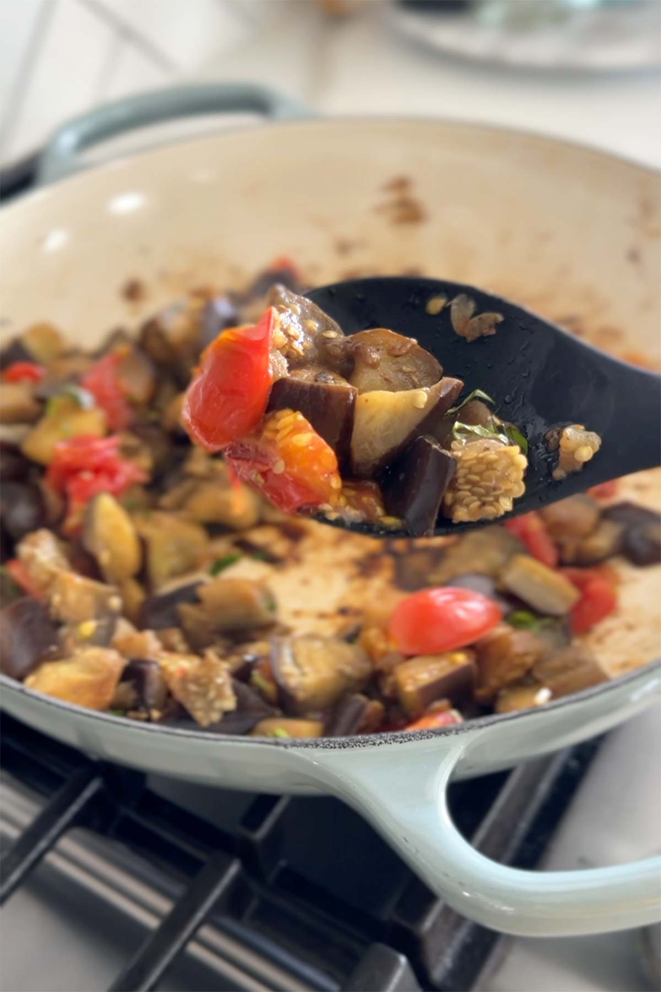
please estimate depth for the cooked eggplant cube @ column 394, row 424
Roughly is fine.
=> I'd say 234 mm.
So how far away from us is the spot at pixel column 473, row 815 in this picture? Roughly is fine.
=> Estimated at 252 mm.
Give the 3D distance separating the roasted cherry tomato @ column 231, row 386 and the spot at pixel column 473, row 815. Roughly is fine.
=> Around 88 mm.
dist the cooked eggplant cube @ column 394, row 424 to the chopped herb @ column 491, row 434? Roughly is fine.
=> That's roughly 19 mm.
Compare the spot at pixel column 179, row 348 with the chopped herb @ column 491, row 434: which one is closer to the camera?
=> The chopped herb @ column 491, row 434, I think.
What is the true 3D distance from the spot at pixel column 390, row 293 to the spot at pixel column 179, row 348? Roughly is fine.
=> Best guess: 95 mm.
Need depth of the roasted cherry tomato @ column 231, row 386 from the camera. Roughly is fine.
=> Roughly 233 mm.
